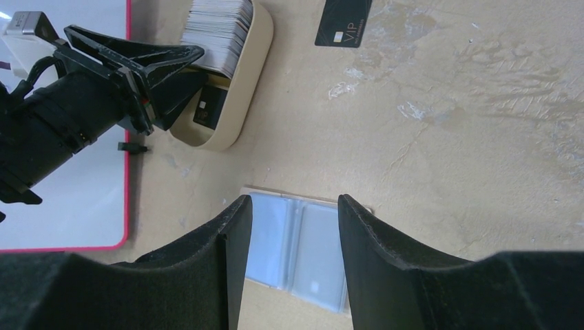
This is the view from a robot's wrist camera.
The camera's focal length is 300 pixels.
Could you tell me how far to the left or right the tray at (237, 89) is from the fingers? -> 6.5 centimetres left
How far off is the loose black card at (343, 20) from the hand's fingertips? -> 23.9 centimetres
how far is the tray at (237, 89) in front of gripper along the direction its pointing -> 19.7 centimetres
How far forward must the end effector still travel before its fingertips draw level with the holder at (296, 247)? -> 4.7 centimetres
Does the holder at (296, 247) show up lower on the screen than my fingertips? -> yes
